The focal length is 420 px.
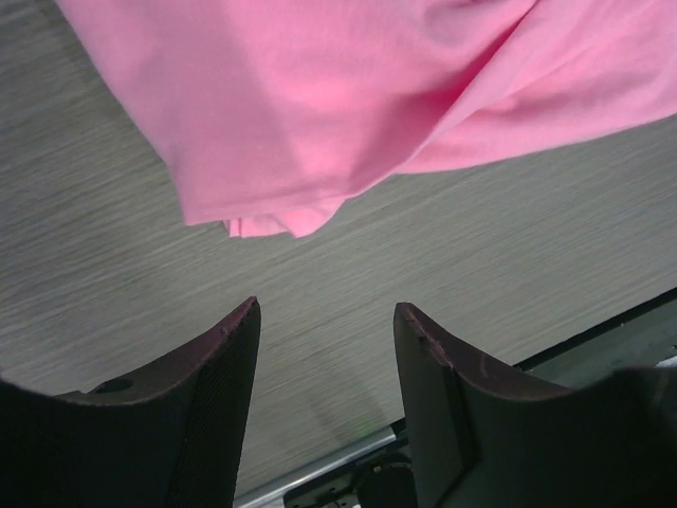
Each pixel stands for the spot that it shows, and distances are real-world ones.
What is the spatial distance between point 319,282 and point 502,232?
141mm

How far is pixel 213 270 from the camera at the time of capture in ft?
0.828

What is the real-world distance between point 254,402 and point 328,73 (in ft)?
0.818

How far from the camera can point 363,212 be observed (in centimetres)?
26.1

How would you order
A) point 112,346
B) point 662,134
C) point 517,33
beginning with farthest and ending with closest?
point 662,134, point 112,346, point 517,33

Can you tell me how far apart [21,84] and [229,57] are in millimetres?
89

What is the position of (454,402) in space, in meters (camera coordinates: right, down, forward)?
(0.022, 0.028, 0.078)

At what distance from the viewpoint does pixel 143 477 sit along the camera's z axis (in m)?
0.061

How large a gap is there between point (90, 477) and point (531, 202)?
30.8cm

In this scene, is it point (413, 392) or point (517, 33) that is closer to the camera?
point (413, 392)

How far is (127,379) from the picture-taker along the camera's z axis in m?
0.079

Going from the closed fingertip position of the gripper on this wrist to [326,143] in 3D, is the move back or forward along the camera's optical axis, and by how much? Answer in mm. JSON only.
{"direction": "forward", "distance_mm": 65}

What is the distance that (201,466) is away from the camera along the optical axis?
3.20 inches

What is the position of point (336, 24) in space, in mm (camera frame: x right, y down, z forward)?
(-1, -101, 179)

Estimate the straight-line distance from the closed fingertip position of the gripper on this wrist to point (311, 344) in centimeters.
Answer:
16.9

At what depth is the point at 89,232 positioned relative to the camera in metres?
0.218

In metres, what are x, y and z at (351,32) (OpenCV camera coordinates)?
(0.005, -0.099, 0.182)

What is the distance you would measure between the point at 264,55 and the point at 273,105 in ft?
0.072

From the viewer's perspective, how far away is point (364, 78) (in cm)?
19.9

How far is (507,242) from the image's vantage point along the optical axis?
0.314 meters

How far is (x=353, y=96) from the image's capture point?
0.205m

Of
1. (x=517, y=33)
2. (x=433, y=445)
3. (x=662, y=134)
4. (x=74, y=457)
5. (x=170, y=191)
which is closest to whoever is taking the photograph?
(x=74, y=457)

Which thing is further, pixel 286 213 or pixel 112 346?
pixel 112 346

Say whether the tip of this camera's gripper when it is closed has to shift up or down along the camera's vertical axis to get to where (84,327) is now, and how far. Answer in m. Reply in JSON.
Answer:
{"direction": "down", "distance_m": 0.025}

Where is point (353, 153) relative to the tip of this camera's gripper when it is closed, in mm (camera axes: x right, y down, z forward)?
(11, -72, 71)

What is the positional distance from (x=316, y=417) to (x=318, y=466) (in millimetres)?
78

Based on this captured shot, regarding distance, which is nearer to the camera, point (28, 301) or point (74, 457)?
point (74, 457)
